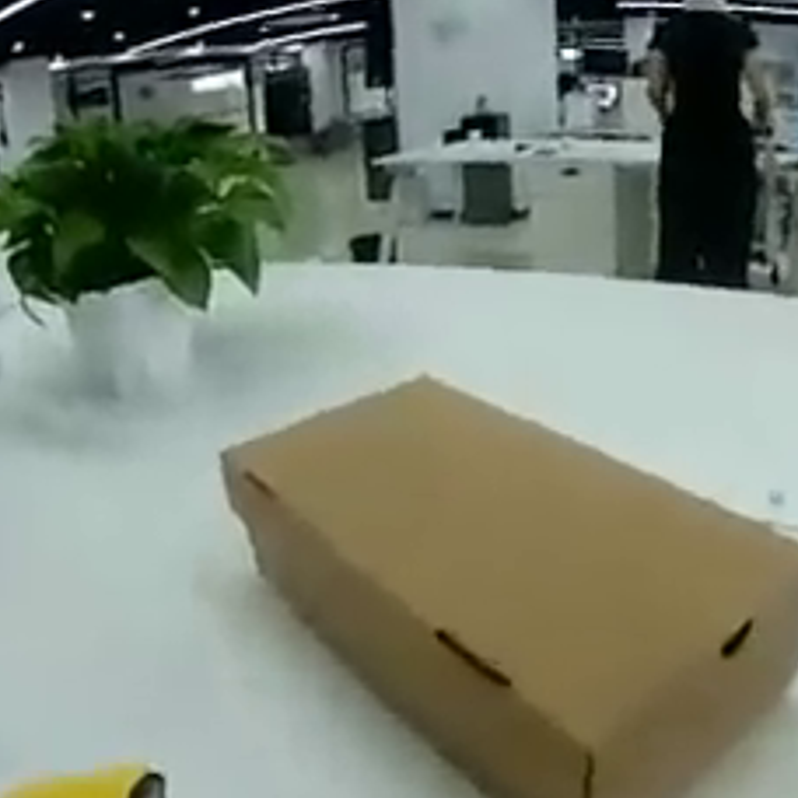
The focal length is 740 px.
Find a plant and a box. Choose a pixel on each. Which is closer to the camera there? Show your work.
Plant: at (113, 204), depth ~ 62.3 cm
Box: at (572, 624), depth ~ 26.7 cm
Comparison: 26.7 < 62.3
Answer: box
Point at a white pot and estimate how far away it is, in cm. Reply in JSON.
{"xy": [131, 334], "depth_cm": 70.2}
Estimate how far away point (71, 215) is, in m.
0.578
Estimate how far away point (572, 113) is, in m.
5.264
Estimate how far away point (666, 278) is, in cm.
279.6
